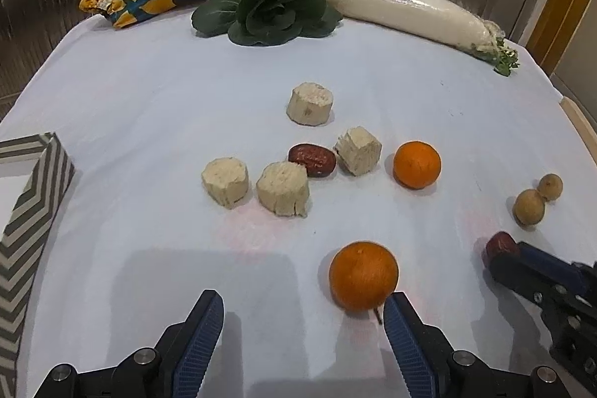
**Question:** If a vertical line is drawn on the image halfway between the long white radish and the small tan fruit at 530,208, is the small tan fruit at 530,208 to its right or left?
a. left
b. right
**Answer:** b. right

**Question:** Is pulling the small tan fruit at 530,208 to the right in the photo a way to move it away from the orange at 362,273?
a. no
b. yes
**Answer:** b. yes

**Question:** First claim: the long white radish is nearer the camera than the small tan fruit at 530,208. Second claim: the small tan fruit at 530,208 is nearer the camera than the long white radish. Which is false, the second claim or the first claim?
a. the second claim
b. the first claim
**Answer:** b. the first claim

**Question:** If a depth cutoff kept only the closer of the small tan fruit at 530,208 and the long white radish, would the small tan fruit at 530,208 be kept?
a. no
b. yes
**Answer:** b. yes

